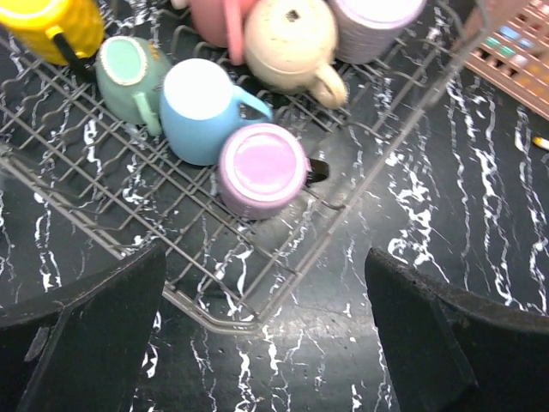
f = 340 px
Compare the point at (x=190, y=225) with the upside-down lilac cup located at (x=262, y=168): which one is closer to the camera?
the upside-down lilac cup located at (x=262, y=168)
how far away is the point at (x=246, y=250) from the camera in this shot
39.8 cm
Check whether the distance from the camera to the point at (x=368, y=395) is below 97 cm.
yes
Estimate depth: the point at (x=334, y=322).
39.9 cm
